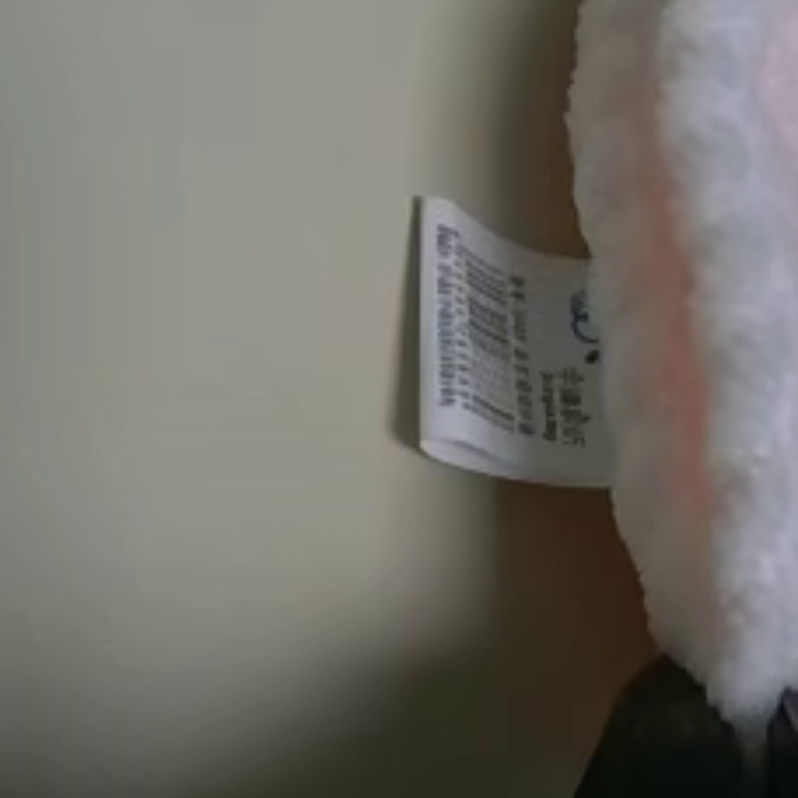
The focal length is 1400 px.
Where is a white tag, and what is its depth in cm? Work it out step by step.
Location: (509, 341)
Edge pixels: (512, 241), (516, 476)
Span in pixels = sqrt((516 - 512)^2 + (476 - 241)^2) = 235 px
Physical span ≈ 2.4 cm
Distance from the camera = focal length * physical span / span in pixels = 1400 * 2.4 / 235 = 14.3 cm
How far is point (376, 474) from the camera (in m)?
0.12
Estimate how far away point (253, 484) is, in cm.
11.5
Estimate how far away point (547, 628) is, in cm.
14.0
